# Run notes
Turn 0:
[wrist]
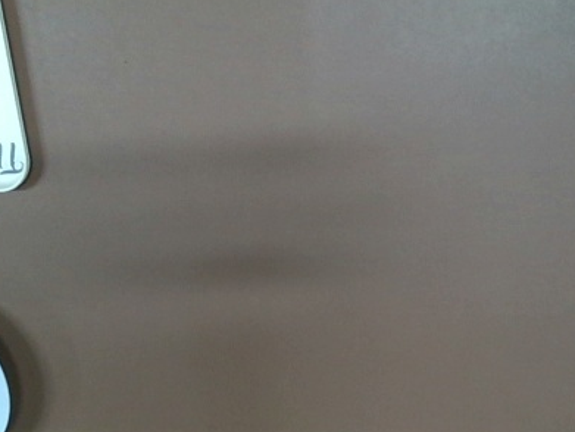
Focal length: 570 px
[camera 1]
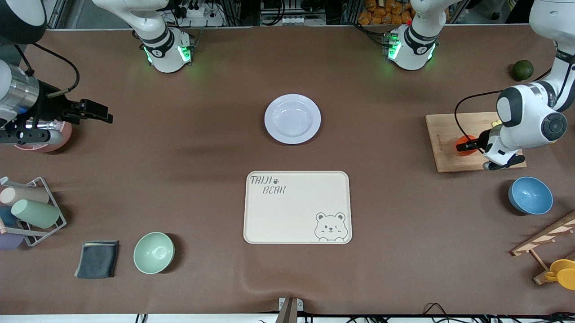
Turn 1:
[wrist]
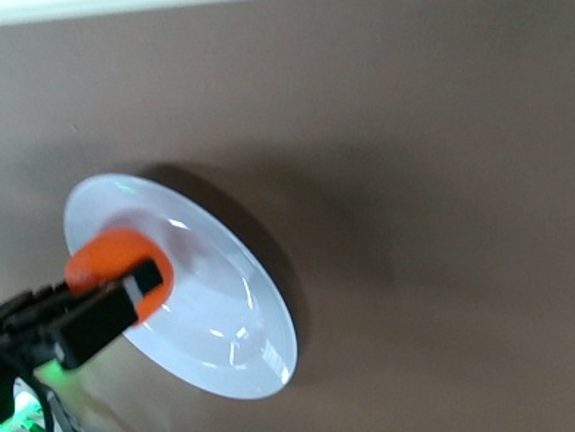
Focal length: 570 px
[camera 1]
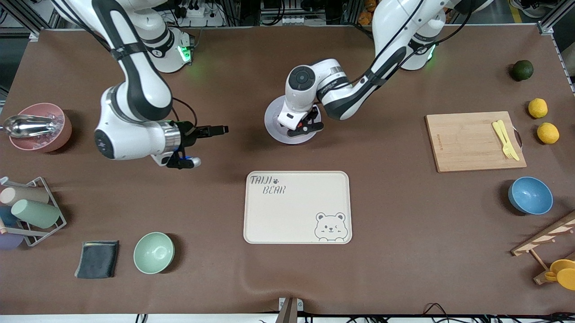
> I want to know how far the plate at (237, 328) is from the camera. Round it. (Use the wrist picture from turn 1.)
46 centimeters
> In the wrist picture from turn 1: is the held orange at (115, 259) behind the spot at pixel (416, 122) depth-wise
yes
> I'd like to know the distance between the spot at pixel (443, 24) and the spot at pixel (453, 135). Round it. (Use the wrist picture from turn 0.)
9 centimeters
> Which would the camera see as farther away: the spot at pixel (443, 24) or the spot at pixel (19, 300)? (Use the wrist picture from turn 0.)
the spot at pixel (19, 300)
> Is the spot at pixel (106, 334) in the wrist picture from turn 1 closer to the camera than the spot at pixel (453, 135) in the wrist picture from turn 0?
yes
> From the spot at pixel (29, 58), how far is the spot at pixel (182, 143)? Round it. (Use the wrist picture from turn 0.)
16 centimeters
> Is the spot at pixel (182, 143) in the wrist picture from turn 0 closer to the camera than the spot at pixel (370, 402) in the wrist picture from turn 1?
no
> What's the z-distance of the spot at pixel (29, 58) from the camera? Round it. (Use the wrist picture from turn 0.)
55 centimeters
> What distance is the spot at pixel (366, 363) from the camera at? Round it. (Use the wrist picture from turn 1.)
42 centimeters
